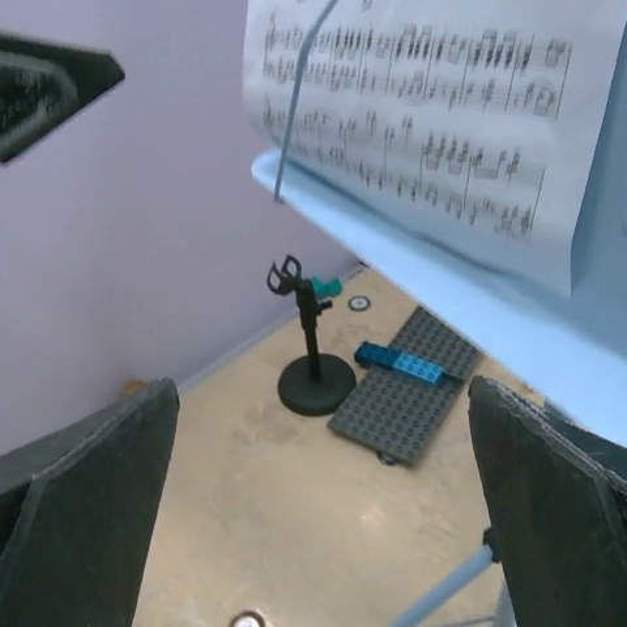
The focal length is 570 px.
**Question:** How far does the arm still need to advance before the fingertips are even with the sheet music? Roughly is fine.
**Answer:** I'd say 13 cm.

